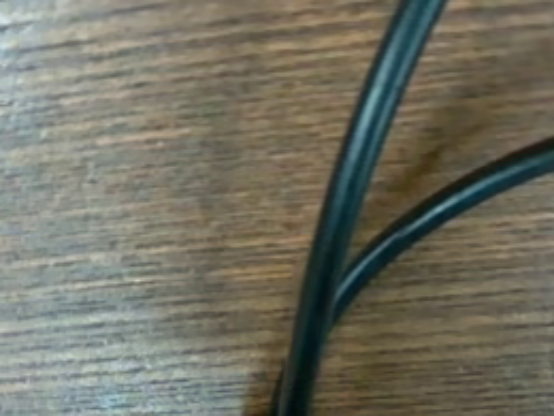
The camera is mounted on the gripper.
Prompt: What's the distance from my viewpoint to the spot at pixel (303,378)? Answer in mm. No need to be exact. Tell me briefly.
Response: Depth: 87 mm.

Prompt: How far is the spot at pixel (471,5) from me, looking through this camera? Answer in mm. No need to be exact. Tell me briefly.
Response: Estimated at 73 mm.

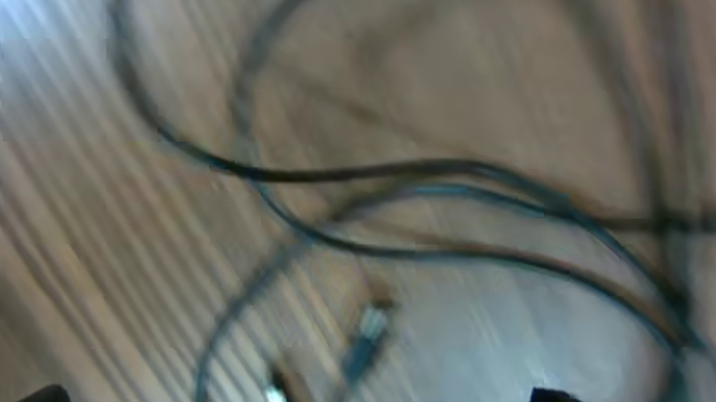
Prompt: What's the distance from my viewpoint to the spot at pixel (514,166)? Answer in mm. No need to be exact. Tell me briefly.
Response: Depth: 170 mm.

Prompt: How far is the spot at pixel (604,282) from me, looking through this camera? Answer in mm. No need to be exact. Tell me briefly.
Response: Estimated at 181 mm.

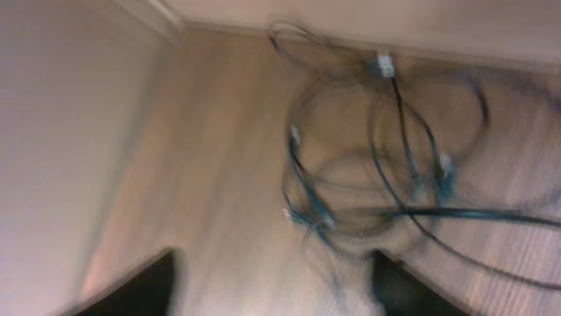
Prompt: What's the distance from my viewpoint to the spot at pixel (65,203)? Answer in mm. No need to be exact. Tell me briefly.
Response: Depth: 450 mm.

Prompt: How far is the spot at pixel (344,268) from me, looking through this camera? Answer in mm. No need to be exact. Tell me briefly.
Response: Estimated at 299 mm.

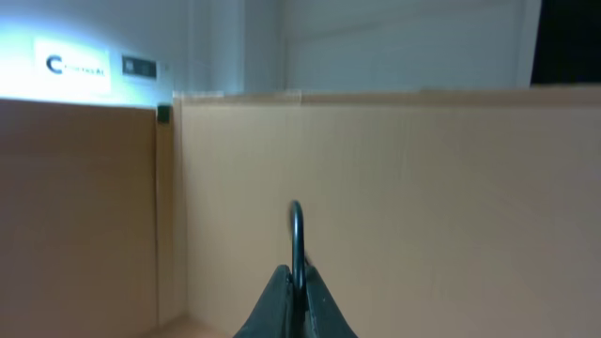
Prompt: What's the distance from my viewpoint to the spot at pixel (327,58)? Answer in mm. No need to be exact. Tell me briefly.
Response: Depth: 2464 mm.

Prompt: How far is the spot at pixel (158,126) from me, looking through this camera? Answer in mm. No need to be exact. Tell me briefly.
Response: Estimated at 1000 mm.

